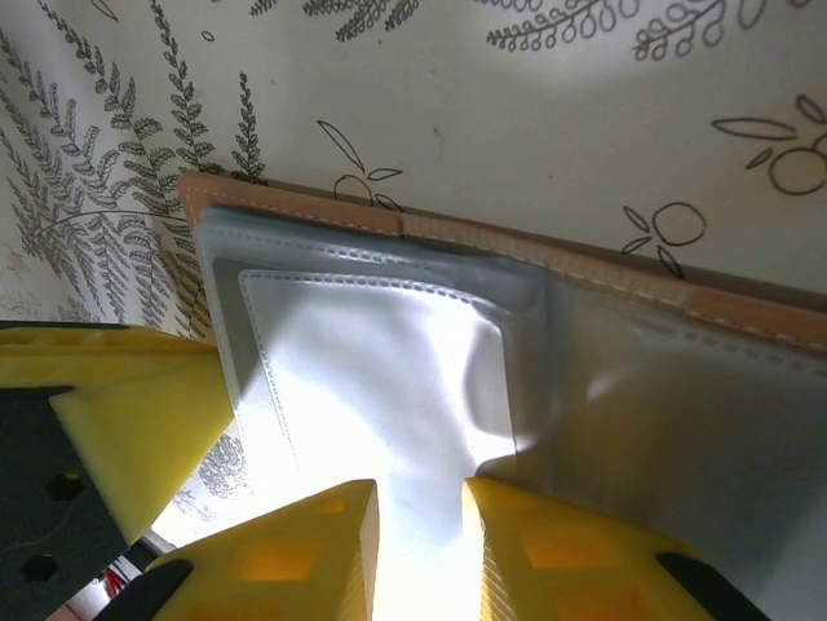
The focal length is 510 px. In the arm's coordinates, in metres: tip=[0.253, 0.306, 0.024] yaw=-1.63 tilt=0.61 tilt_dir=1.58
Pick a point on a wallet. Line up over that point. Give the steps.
Wallet: pixel (418, 352)
Going straight down, the gripper lands at: (441, 481)
Gap right in the image ≈ -0.004 m
Gap up in the image ≈ 0.029 m
Image right, in the arm's axes = (cos(yaw), sin(yaw)) = (cos(-1.63), sin(-1.63)) = (-0.059, -0.998)
Image up, in the arm's axes = (-sin(yaw), cos(yaw)) = (0.998, -0.059)
Move = gap right * image right + gap up * image up = -0.004 * (-0.059, -0.998) + 0.029 * (0.998, -0.059) = (0.029, 0.002) m
Goal = tip + move = (0.253, 0.306) + (0.029, 0.002) = (0.282, 0.308) m
Length of the move = sqrt(0.029^2 + 0.002^2) = 0.029 m
Lined up to begin with (within 0.02 m)? 0.029 >= 0.02, so no
